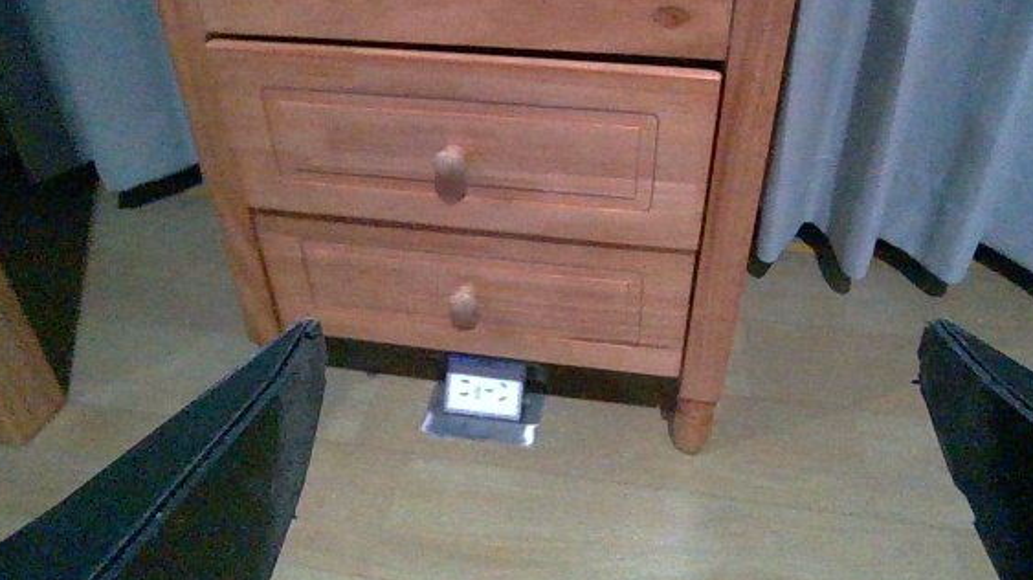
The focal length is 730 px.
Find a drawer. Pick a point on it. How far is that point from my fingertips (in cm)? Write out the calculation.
Where the fingertips would meet: at (615, 347), depth ~ 10.0 cm
Drawer: at (588, 151), depth ~ 54.0 cm
Forward = object depth - fingertip depth = 54.0 - 10.0 = 44.0 cm
Right of the fingertips ~ 1.4 cm
Down from the fingertips ~ -4.6 cm
Straight-line distance = sqrt(forward**2 + right**2 + down**2) = sqrt(44.0**2 + 1.4**2 + (-4.6)**2) = 44.3 cm
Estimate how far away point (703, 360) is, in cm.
64.0
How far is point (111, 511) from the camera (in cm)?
6.4
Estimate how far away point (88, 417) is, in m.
0.755
